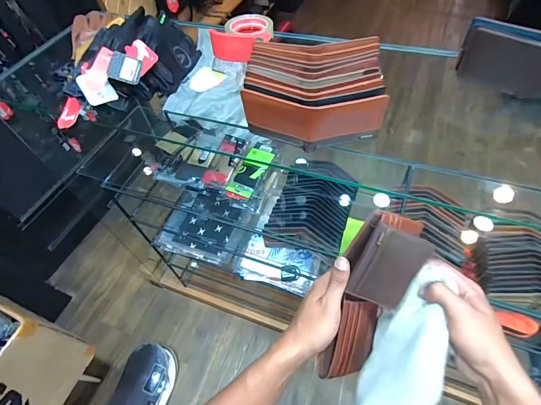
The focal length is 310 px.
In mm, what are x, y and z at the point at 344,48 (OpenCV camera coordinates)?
(122, -253, 516)

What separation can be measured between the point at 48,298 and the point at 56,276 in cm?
11.4

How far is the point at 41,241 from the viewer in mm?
1497

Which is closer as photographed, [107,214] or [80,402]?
[80,402]

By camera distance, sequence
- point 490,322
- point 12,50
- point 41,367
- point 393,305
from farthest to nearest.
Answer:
point 12,50 → point 41,367 → point 393,305 → point 490,322

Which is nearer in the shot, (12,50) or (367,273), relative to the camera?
(367,273)

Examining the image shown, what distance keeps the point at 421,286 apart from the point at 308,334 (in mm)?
145

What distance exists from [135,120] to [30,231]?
798 mm

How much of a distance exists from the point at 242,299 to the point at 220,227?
50.1 cm

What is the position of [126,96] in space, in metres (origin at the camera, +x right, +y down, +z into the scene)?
(-0.274, -0.203, 0.599)

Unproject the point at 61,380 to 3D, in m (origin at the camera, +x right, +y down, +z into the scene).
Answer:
(-0.615, 0.525, 0.922)

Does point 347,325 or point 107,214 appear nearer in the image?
point 347,325

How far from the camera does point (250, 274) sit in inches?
39.60

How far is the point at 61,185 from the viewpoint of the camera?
4.917 feet

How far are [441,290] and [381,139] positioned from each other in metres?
1.832

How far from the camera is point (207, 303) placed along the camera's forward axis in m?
1.490

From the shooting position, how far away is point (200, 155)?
3.364ft

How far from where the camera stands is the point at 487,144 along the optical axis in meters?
2.034

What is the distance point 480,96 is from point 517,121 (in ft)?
1.052

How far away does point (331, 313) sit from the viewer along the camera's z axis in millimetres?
364

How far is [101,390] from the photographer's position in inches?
53.06

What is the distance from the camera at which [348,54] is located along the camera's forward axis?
1.671ft

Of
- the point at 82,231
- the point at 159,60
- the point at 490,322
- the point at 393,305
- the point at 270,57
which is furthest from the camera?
the point at 82,231
